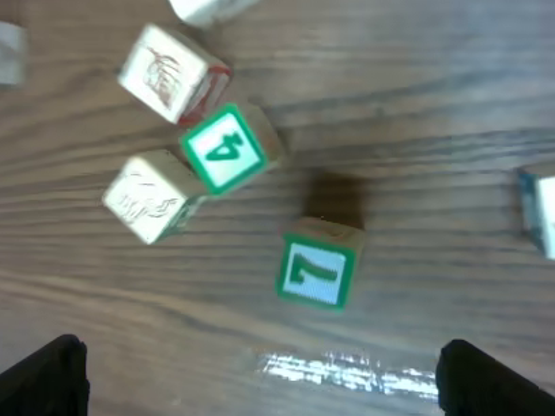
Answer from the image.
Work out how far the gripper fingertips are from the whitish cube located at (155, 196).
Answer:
~11.6 cm
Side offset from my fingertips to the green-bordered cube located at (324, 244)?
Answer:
Right 2.0 cm
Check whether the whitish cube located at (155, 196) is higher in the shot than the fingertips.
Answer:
Yes
